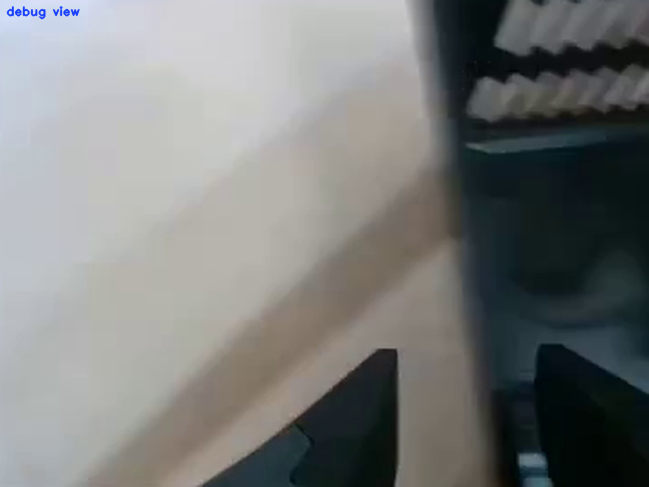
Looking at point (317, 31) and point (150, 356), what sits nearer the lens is point (150, 356).
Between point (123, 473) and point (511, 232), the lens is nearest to point (123, 473).
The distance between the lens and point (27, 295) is 131 millimetres.
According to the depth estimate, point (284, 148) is 147 millimetres from the camera.
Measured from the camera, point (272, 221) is 142 millimetres away.
